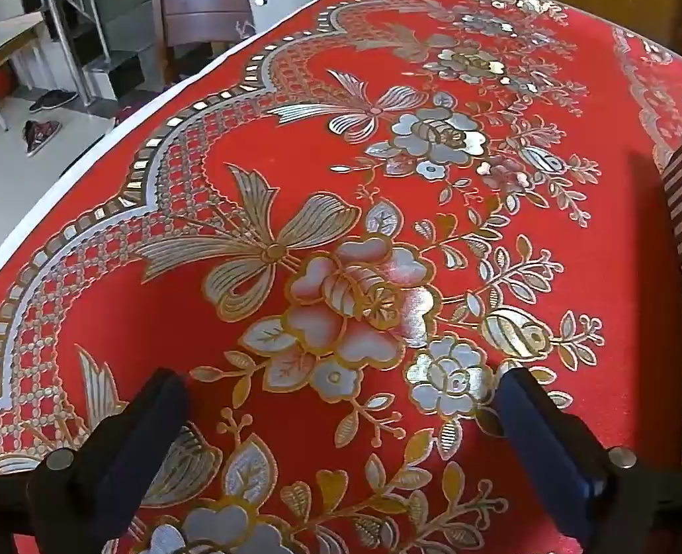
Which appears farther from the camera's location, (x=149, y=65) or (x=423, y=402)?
(x=149, y=65)

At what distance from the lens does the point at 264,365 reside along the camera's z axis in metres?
0.123

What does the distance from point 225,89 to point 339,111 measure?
76mm

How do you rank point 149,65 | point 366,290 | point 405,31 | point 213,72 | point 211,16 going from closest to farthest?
point 366,290, point 213,72, point 405,31, point 211,16, point 149,65

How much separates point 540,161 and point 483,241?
0.070 m

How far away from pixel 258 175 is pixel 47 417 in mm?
131

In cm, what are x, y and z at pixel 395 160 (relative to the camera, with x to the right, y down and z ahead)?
(2.5, -5.3, 17.9)

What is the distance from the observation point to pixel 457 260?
0.480 ft

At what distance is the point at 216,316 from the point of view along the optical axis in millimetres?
133

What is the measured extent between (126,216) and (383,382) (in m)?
0.128

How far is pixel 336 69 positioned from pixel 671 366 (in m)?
0.240

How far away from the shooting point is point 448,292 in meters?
0.138

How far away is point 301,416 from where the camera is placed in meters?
0.114

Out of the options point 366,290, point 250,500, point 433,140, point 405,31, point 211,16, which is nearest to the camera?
point 250,500

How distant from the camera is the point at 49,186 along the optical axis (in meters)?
1.324

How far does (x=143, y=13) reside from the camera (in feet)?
5.504

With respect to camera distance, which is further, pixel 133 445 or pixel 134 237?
pixel 134 237

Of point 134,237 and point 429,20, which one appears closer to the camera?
point 134,237

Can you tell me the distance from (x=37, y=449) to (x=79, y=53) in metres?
2.184

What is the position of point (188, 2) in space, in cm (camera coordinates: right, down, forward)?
(-34.4, -61.0, 71.5)

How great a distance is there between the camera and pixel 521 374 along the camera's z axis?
0.339 feet

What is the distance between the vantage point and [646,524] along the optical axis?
4.6 cm

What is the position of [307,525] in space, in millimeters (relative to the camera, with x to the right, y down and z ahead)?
(-9, 68, 96)
